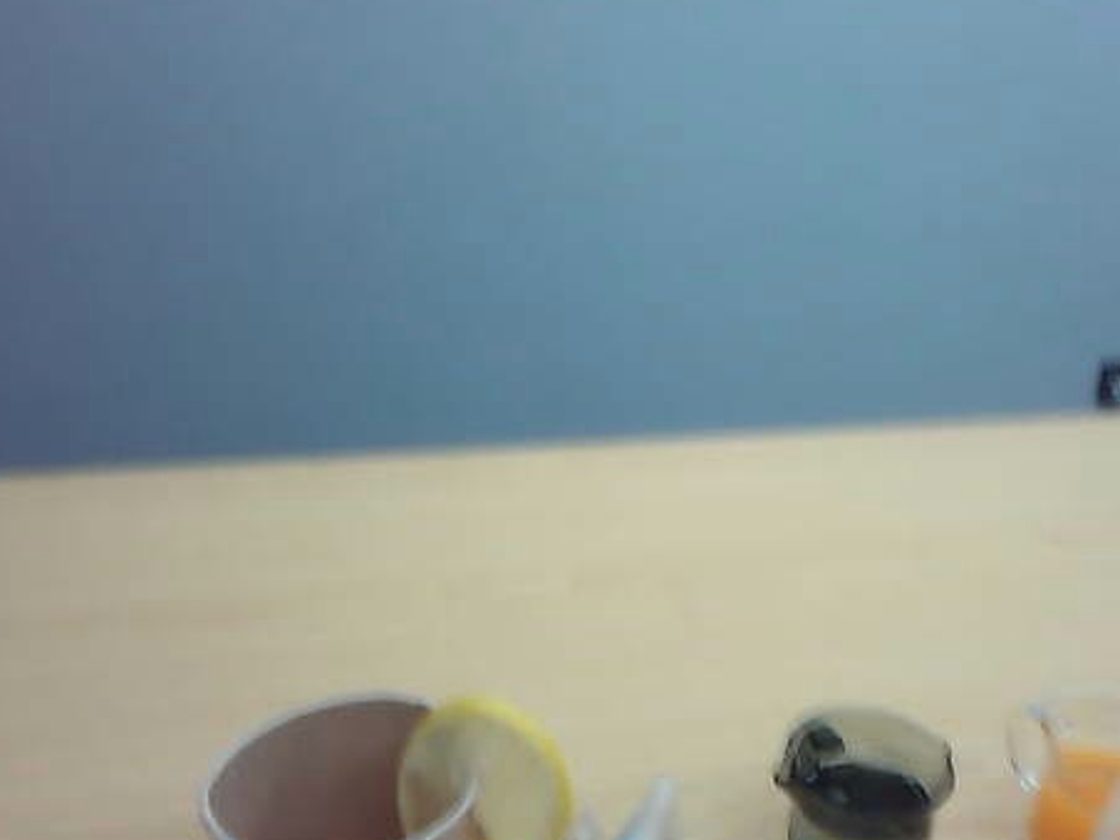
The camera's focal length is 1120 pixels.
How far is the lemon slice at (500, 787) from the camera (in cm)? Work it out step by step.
True size: about 5.3 cm
Edges: (406, 743), (568, 820)
Size in pixels = sqrt((568 - 406)^2 + (820 - 743)^2) = 179 px
Distance = focal length * true size / size in pixels = 1120 * 5.3 / 179 = 33.2 cm
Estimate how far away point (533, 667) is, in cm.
53.7
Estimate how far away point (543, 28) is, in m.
1.525
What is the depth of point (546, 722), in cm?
49.9
